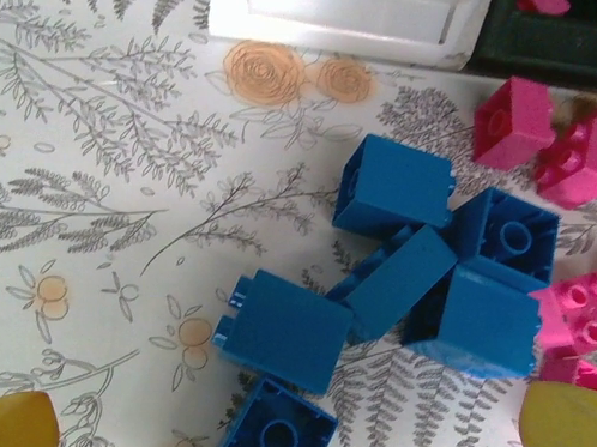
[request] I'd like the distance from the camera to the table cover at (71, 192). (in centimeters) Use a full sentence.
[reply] From where the picture was taken, the table cover at (71, 192) is about 19.1 cm away.
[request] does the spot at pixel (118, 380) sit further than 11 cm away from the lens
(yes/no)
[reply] yes
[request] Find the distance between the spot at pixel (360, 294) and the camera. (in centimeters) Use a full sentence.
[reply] In camera coordinates, the spot at pixel (360, 294) has a depth of 17.1 cm.
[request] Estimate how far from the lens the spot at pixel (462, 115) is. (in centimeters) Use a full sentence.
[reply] Seen from the camera, the spot at pixel (462, 115) lies at a depth of 25.0 cm.
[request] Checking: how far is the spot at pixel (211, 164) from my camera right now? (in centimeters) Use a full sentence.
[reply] Relative to the camera, the spot at pixel (211, 164) sits at a depth of 20.9 cm.
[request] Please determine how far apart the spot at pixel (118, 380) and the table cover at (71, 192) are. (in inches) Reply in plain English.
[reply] Straight-line distance, the spot at pixel (118, 380) to the table cover at (71, 192): 3.1 in.
